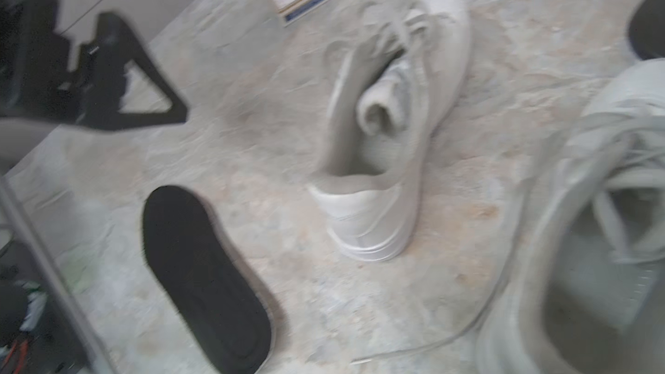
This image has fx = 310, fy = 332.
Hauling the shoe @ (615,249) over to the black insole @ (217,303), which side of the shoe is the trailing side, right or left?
Right.
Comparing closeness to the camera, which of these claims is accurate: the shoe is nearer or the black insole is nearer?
The shoe is nearer.
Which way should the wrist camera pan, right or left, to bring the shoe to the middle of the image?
Right.
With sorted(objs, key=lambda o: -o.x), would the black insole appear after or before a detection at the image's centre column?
After.
